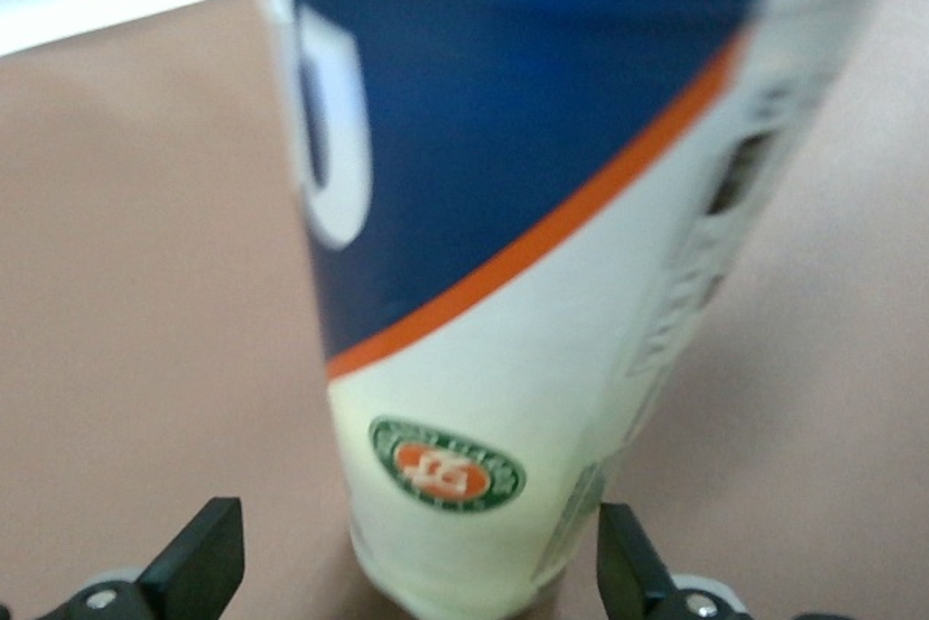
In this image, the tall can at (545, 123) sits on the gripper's right.
